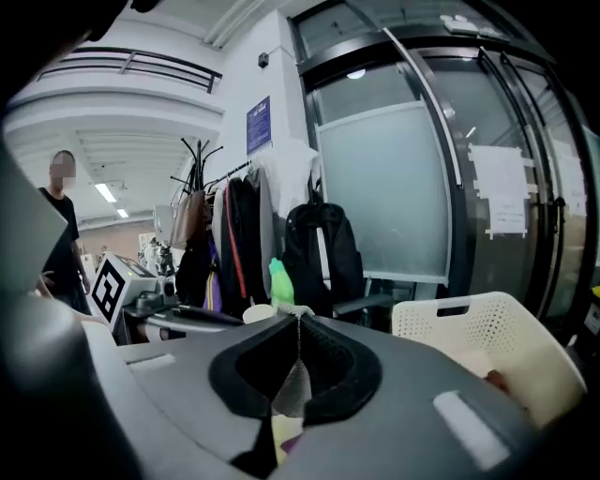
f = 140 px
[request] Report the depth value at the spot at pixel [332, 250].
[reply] 51.1 cm
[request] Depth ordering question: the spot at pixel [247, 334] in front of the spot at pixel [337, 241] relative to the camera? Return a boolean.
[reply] true
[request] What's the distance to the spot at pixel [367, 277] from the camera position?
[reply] 101.1 cm
